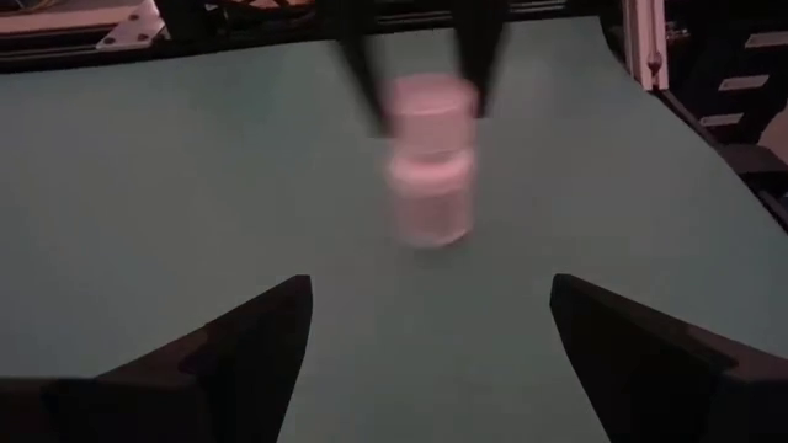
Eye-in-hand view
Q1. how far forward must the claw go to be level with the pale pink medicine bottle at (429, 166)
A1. 2.9 in

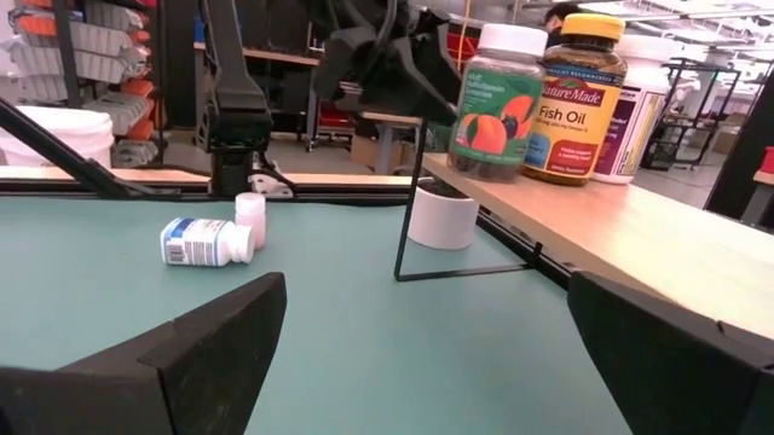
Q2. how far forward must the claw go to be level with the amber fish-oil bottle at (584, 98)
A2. 8.9 in

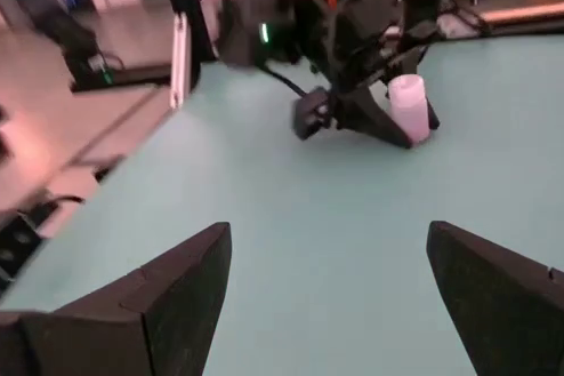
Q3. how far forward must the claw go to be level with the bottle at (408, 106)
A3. 9.6 in

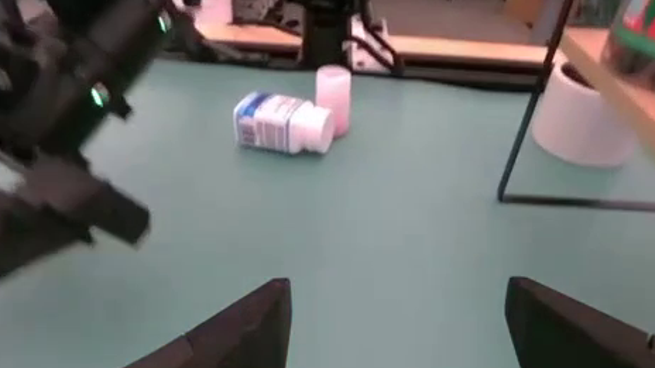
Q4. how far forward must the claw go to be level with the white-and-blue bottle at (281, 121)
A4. 12.0 in

